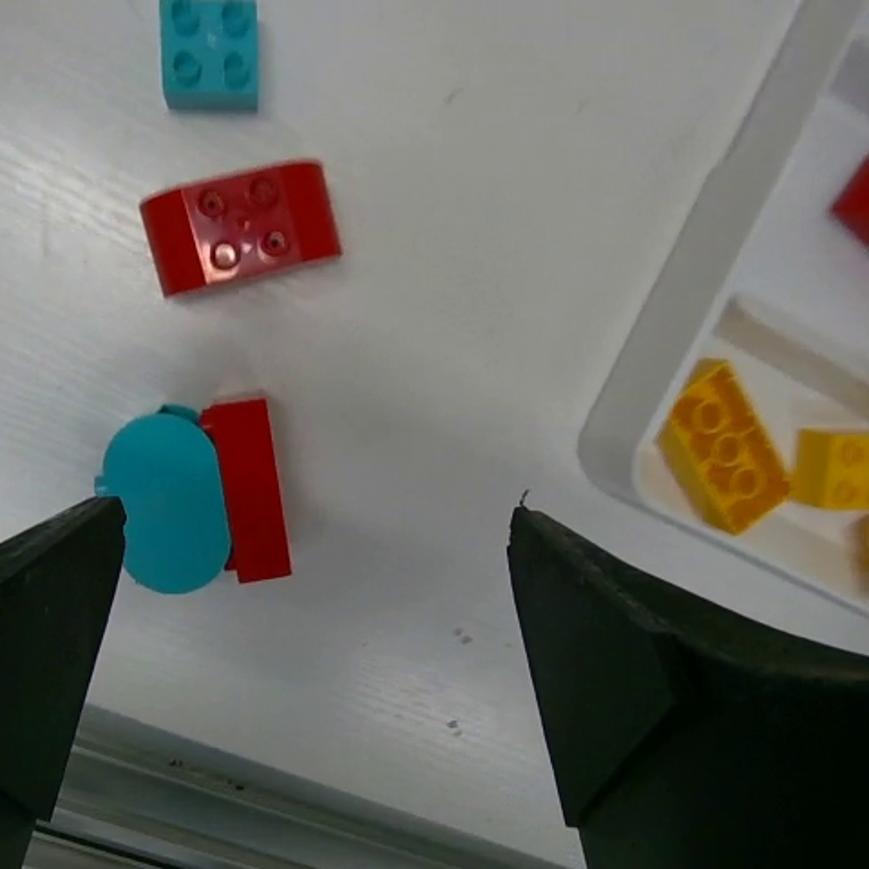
- Along the line the hand is pointing, how far ahead of the fingertips does the curved red brick @ (239, 227) lie?
- about 0.110 m
- Along the gripper's pointing direction, how far is the fingertip plane from the square teal brick @ (210, 51)?
- about 0.162 m
- my fingertips and the slim red brick @ (247, 489), less than 0.2 m apart? (yes/no)
- yes
